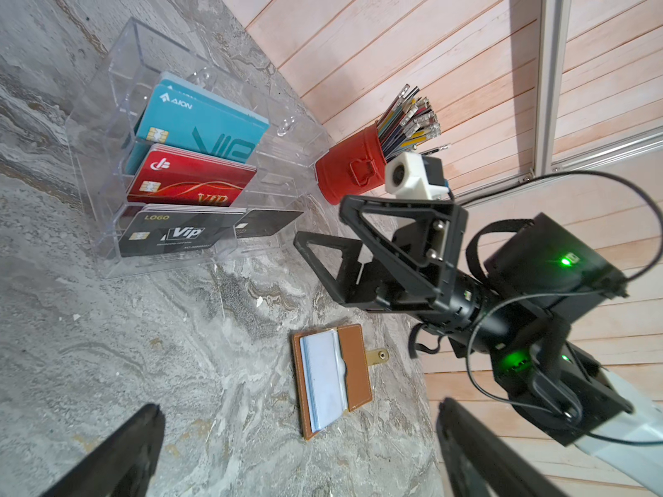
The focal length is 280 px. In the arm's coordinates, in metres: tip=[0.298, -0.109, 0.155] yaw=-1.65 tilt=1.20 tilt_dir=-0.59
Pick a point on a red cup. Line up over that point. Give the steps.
Red cup: pixel (352, 170)
Where the gripper would land: (112, 417)
Offset right in the image ~ 0.230 m
Offset up in the image ~ 0.318 m
Image right, in the arm's axes = (cos(yaw), sin(yaw)) = (cos(-1.65), sin(-1.65)) = (-0.079, -0.997)
Image up, in the arm's axes = (-sin(yaw), cos(yaw)) = (0.997, -0.079)
Move = offset right * image right + offset up * image up = 0.230 * (-0.079, -0.997) + 0.318 * (0.997, -0.079) = (0.299, -0.254) m
New position = tip + move = (0.298, -0.109) + (0.299, -0.254) = (0.597, -0.363) m
Distance to move = sqrt(0.299**2 + (-0.254)**2) = 0.392 m
Lined up before moving (within 0.02 m)? 0.392 >= 0.02, so no
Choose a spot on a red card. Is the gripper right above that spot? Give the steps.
Red card: pixel (180, 177)
Where the gripper would land: (112, 417)
Offset right in the image ~ -0.021 m, after correcting for the viewing angle (in raw pixels, the point is right of the landing spot)
Offset up in the image ~ 0.129 m
Image right, in the arm's axes = (cos(yaw), sin(yaw)) = (cos(-1.65), sin(-1.65)) = (-0.079, -0.997)
Image up, in the arm's axes = (-sin(yaw), cos(yaw)) = (0.997, -0.079)
Move = offset right * image right + offset up * image up = -0.021 * (-0.079, -0.997) + 0.129 * (0.997, -0.079) = (0.130, 0.011) m
New position = tip + move = (0.298, -0.109) + (0.130, 0.011) = (0.428, -0.098) m
Distance to move = sqrt(0.130**2 + 0.011**2) = 0.130 m
Lined up (within 0.02 m)? 0.130 >= 0.02, so no
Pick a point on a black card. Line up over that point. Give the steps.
Black card: pixel (161, 232)
Where the gripper would land: (112, 417)
Offset right in the image ~ -0.012 m, after correcting for the viewing angle (in raw pixels, the point is right of the landing spot)
Offset up in the image ~ 0.105 m
Image right, in the arm's axes = (cos(yaw), sin(yaw)) = (cos(-1.65), sin(-1.65)) = (-0.079, -0.997)
Image up, in the arm's axes = (-sin(yaw), cos(yaw)) = (0.997, -0.079)
Move = offset right * image right + offset up * image up = -0.012 * (-0.079, -0.997) + 0.105 * (0.997, -0.079) = (0.106, 0.004) m
New position = tip + move = (0.298, -0.109) + (0.106, 0.004) = (0.404, -0.105) m
Distance to move = sqrt(0.106**2 + 0.004**2) = 0.106 m
Lined up before moving (within 0.02 m)? 0.106 >= 0.02, so no
